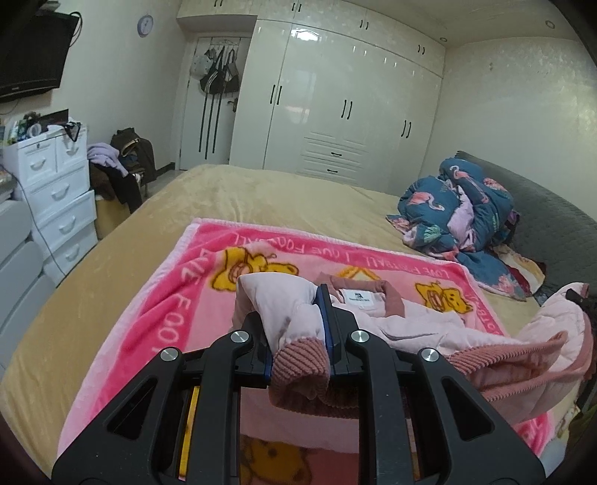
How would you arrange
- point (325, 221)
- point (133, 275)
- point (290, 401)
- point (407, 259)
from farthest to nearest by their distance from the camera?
point (325, 221), point (407, 259), point (133, 275), point (290, 401)

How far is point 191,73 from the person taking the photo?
2246 mm

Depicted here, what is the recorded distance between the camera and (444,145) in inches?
86.81

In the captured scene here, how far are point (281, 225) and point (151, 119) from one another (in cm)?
238.1

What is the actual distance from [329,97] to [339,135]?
46.4 centimetres

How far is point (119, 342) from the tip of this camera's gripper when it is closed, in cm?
38.4

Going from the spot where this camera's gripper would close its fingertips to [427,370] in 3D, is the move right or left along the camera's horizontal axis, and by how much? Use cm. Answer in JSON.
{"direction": "right", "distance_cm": 4.0}

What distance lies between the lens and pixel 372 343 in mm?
72

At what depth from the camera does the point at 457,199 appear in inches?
40.18

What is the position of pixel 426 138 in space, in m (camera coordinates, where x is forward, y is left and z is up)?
(2.447, -1.658, 1.277)

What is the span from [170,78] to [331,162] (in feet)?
7.710

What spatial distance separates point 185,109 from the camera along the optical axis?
99.32 inches

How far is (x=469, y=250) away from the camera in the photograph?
915 millimetres

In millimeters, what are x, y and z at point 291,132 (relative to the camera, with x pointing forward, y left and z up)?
(2335, 73, 1153)

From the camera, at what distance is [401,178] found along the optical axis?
2.700 metres

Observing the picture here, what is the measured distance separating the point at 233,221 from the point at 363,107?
224.0 centimetres

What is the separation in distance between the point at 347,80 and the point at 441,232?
2.086 meters

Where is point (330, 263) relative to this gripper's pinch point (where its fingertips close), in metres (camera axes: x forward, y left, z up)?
(0.549, -0.097, -0.043)

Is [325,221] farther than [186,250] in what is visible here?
Yes

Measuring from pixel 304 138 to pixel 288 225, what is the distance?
1843 millimetres

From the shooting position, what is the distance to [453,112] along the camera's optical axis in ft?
6.430

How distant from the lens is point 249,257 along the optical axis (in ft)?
1.978

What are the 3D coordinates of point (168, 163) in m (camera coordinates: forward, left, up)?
(2.796, 1.866, 1.055)

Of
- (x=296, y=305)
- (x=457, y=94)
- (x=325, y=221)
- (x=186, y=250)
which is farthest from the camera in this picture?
(x=457, y=94)

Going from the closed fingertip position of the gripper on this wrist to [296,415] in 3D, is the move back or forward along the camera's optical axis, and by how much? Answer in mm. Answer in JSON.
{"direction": "forward", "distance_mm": 128}

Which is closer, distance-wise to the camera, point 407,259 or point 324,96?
point 407,259

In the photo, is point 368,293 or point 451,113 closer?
point 368,293
